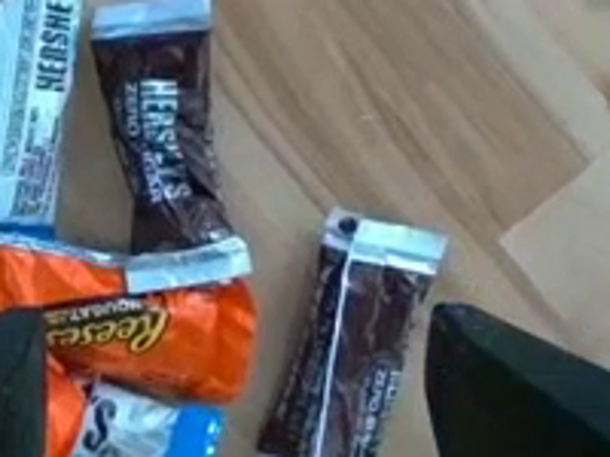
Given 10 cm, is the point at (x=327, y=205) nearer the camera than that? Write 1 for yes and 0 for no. 0
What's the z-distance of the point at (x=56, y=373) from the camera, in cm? Roughly 23.6 cm.
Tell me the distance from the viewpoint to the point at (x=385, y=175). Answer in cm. I'd estimate 27.3 cm.
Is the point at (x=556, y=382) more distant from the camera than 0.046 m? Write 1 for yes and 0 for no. 1
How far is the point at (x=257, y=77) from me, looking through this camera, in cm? Somewhere near 26.4 cm.
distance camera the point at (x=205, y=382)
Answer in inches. Maybe 10.4 in.
